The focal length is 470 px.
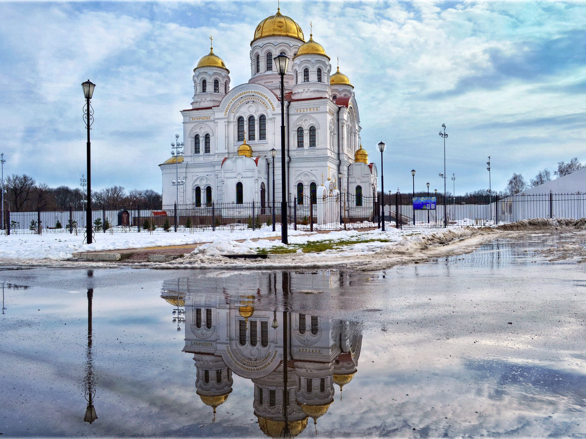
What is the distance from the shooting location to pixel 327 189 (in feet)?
119

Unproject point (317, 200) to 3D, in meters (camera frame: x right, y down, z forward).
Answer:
(1.79, -1.38, 33.39)

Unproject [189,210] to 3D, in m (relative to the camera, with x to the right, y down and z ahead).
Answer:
(-10.11, -0.92, 45.65)

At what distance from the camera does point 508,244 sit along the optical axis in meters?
16.4

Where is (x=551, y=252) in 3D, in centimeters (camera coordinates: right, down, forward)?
(705, 90, 1261)

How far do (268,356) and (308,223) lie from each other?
3319 cm

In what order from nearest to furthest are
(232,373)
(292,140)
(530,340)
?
(232,373) → (530,340) → (292,140)

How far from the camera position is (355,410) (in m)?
2.79

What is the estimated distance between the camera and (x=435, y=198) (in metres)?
39.6

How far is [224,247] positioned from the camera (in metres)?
12.7

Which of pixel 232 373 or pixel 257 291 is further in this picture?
pixel 257 291

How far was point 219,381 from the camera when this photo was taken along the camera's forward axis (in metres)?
3.26

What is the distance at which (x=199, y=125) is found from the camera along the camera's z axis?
4993 centimetres

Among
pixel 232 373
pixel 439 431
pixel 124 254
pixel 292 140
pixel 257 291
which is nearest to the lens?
pixel 439 431

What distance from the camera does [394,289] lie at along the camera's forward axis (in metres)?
7.05

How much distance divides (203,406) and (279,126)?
44.4 meters

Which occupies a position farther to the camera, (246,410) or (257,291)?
(257,291)

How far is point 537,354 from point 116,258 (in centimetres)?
1167

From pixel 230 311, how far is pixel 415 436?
3.38 meters

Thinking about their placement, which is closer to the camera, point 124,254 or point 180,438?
point 180,438

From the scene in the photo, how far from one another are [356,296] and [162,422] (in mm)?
4210

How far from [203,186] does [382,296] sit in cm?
4405

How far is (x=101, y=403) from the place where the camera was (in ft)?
9.70
